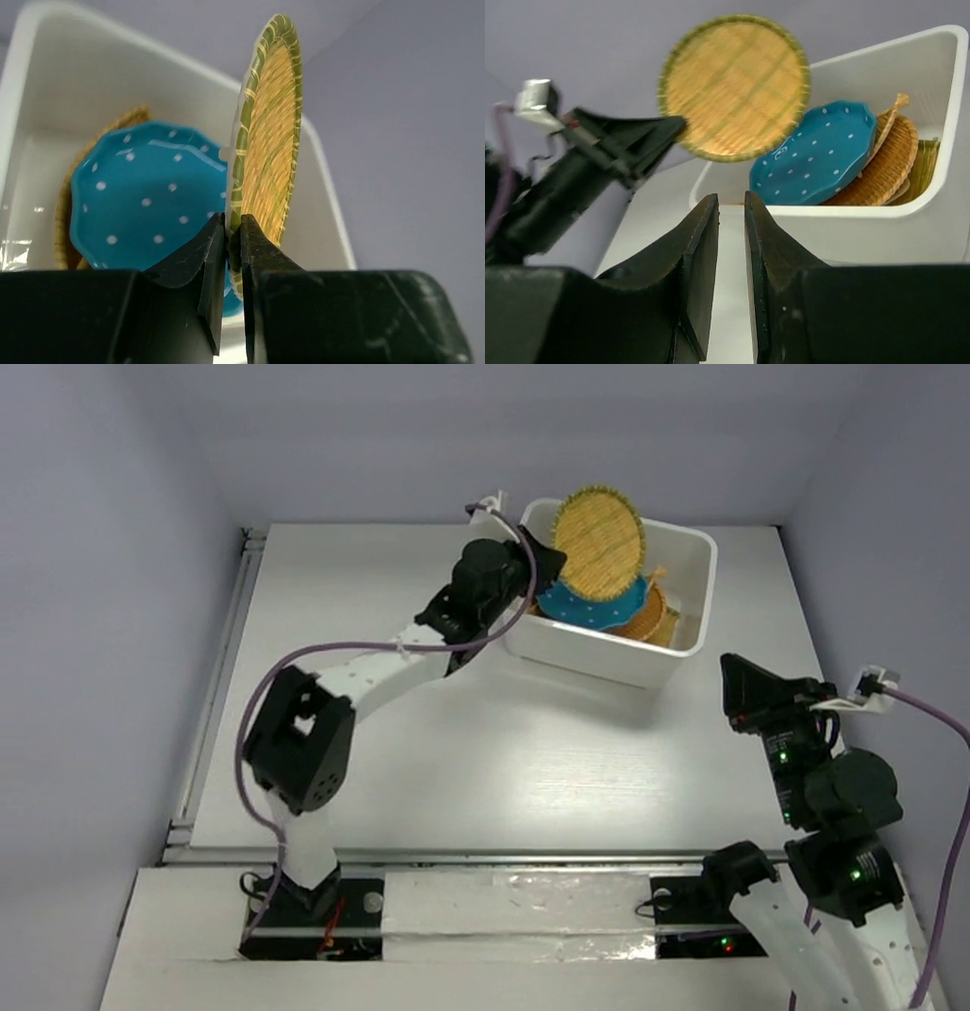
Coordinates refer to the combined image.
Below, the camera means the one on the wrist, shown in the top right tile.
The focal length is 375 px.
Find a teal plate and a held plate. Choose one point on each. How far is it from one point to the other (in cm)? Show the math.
Teal plate: at (813, 154), depth ≈ 50.1 cm
Held plate: at (735, 87), depth ≈ 42.5 cm
Offset across the image ≈ 12.9 cm
Depth offset = 50.1 − 42.5 = 7.6 cm
Straight-line distance = √(offset across the image² + depth offset²) = √(12.9² + 7.6²) = 15.0 cm
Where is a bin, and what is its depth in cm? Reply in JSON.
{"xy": [884, 229], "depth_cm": 35.4}
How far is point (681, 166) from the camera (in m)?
1.007
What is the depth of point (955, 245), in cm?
37.9
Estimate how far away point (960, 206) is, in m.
0.377
